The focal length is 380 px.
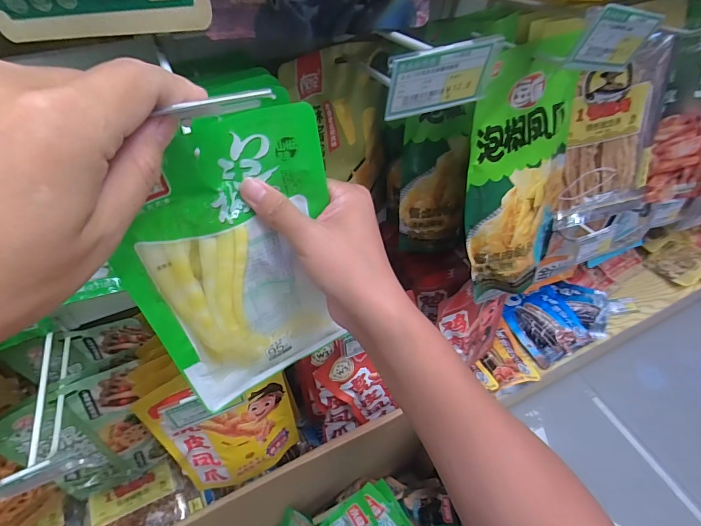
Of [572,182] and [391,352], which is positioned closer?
[391,352]

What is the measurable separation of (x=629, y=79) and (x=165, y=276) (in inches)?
22.05

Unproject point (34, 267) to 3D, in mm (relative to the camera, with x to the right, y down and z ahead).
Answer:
(-102, 2, 125)

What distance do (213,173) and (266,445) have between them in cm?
45.2

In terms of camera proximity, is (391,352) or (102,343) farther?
(102,343)

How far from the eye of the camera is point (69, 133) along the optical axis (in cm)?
12.1

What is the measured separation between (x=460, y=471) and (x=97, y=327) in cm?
48.8

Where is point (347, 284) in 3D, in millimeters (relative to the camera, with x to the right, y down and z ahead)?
(-2, 14, 246)

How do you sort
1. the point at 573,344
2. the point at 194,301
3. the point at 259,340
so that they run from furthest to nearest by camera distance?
the point at 573,344 > the point at 259,340 > the point at 194,301

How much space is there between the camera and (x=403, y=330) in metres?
0.24

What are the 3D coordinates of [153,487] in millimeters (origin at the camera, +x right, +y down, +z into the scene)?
(-341, 389, 659)

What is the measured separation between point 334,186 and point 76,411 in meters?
0.43

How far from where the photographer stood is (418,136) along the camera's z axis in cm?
44.1

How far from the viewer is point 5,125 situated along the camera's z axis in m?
0.11

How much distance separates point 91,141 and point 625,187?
0.64 metres

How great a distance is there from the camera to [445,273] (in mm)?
571

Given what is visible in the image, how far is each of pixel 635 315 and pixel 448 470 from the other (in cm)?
91.0

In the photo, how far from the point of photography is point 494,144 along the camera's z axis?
0.38m

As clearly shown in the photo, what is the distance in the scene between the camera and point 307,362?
1.582 ft

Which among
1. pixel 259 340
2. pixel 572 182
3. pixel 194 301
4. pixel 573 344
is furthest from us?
pixel 573 344

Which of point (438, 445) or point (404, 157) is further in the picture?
point (404, 157)

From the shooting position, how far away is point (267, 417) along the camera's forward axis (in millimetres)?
542

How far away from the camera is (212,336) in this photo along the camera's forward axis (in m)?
0.30
